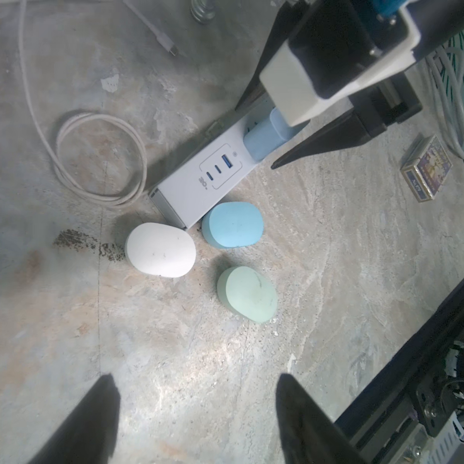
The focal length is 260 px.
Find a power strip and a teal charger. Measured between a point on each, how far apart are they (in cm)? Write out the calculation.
Power strip: pixel (190, 190), depth: about 22.2 cm
Teal charger: pixel (232, 223), depth: about 24.0 cm
Offset in the image plane: about 4.5 cm
Depth offset = 24.0 - 22.2 = 1.8 cm
Straight-line distance = sqrt(offset in the image plane^2 + depth offset^2) = sqrt(4.5^2 + 1.8^2) = 4.8 cm
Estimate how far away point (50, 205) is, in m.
0.211
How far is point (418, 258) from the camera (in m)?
0.384
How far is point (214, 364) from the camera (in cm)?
24.8
